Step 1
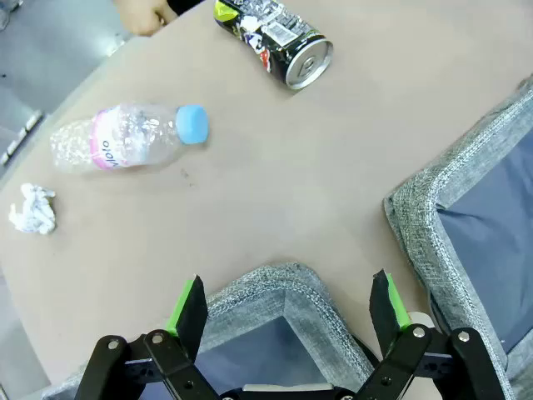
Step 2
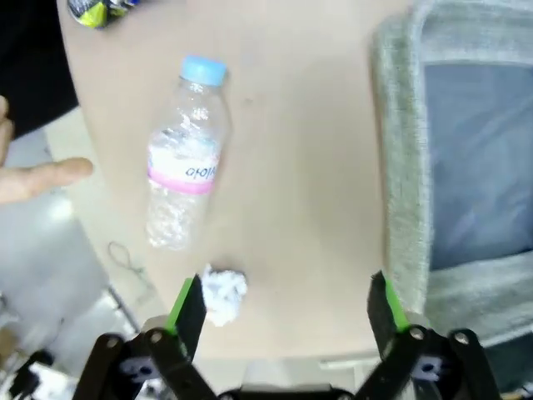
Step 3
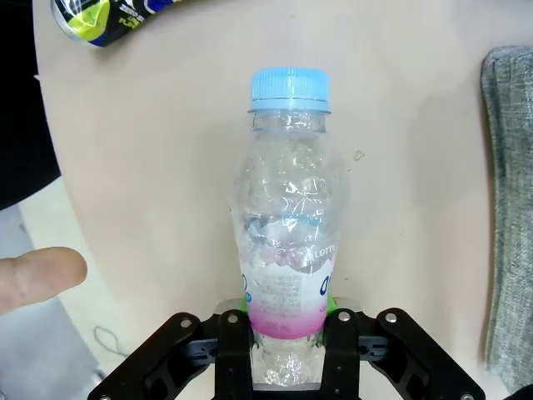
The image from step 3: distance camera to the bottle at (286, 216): 9 cm
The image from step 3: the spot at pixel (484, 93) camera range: 15 cm
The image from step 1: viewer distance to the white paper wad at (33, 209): 26 cm
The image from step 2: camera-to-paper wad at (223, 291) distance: 30 cm
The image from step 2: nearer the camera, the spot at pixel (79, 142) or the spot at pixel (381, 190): the spot at pixel (381, 190)
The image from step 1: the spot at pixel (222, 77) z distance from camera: 27 cm
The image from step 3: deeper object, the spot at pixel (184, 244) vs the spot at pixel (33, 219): the spot at pixel (33, 219)
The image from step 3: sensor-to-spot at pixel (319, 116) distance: 10 cm
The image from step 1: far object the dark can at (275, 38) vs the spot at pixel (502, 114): the dark can at (275, 38)
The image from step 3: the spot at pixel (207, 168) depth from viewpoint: 16 cm
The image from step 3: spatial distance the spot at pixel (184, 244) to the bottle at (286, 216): 10 cm
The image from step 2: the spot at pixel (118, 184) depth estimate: 29 cm
